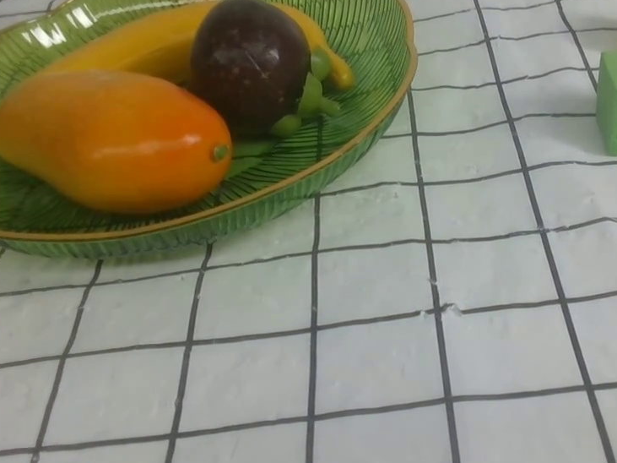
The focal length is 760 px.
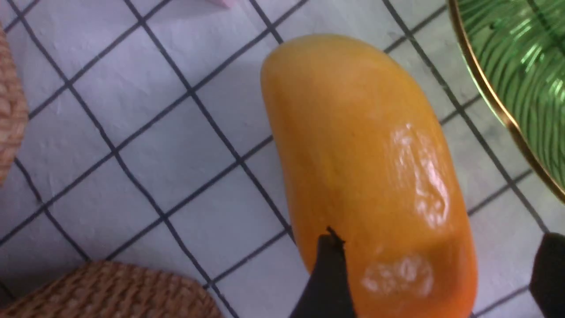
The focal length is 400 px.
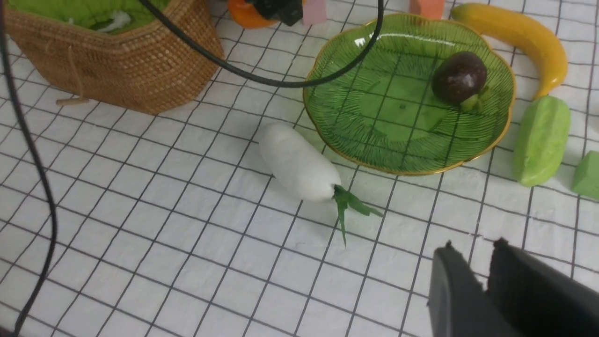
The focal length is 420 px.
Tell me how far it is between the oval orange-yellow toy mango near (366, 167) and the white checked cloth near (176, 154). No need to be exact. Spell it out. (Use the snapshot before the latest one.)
eleven centimetres
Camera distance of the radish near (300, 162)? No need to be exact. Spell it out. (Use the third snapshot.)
forty-six centimetres
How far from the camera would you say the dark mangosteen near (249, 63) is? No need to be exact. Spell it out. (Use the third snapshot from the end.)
thirty-five centimetres
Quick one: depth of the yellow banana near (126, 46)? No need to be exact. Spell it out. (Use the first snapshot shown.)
forty centimetres
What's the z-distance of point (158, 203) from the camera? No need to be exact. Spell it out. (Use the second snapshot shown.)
twenty centimetres
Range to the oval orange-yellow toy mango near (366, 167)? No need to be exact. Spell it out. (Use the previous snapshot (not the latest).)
thirteen centimetres
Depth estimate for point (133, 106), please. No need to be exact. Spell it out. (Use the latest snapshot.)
fifty-eight centimetres
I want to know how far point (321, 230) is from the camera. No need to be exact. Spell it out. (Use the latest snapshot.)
forty-seven centimetres
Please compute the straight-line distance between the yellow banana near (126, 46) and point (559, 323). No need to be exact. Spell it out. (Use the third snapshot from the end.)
twenty-six centimetres
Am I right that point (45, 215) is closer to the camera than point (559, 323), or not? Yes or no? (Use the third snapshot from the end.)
no
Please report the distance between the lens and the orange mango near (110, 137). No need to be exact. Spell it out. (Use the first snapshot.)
thirty-two centimetres
